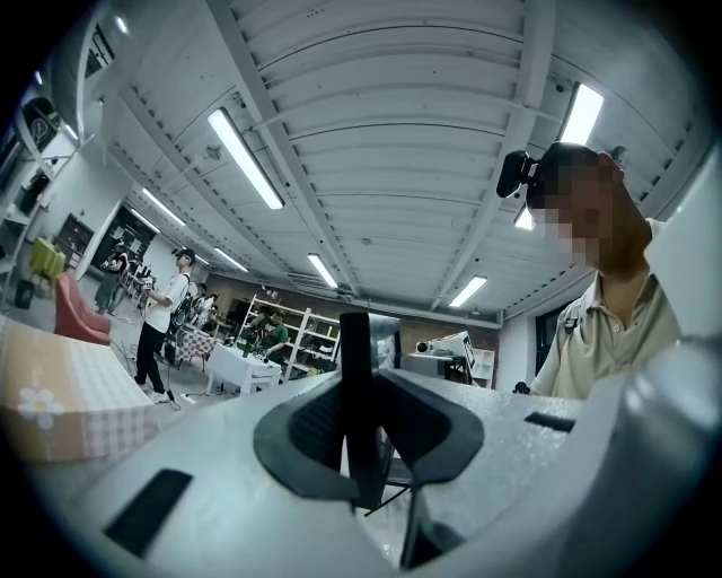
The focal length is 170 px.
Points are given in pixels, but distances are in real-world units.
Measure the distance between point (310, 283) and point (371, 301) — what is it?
1.79m

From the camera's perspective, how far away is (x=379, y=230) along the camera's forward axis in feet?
7.93

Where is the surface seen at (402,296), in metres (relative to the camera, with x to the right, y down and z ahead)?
(0.994, 0.212, 4.296)

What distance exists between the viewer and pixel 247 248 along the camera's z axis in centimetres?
410.7

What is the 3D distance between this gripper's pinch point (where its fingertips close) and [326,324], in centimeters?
458.9

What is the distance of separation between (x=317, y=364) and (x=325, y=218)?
11.204 feet

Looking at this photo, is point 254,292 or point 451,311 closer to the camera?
point 451,311

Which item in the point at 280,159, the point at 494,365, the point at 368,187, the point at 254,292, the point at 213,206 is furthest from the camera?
the point at 254,292

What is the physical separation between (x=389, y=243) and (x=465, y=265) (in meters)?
1.33

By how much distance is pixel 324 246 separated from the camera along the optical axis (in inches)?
125.83

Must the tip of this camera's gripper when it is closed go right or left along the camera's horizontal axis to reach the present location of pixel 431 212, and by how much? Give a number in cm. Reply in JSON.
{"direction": "right", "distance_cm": 80.9}

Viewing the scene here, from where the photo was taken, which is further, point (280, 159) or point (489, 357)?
point (489, 357)

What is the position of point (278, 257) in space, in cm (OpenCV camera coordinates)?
(-226.4, -80.1, 421.9)

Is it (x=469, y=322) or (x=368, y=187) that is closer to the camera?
(x=368, y=187)

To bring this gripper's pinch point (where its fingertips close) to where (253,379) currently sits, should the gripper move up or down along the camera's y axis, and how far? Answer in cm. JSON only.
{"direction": "down", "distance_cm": 114.3}

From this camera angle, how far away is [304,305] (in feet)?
16.16

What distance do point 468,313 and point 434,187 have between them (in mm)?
3548

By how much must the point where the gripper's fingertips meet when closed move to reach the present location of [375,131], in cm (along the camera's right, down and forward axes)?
(9.5, -142.7, 107.2)

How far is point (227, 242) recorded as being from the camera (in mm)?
4026

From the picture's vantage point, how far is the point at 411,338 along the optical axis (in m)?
4.21

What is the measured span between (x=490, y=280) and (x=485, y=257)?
2.398ft

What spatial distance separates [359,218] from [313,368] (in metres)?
2.93

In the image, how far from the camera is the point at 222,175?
6.107ft

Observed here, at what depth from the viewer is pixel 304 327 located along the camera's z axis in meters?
4.25

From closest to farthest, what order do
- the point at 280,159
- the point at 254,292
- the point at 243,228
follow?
the point at 280,159
the point at 243,228
the point at 254,292

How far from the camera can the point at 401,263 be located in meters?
3.07

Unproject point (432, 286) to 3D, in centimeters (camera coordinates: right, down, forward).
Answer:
(150.7, -4.1, 355.9)
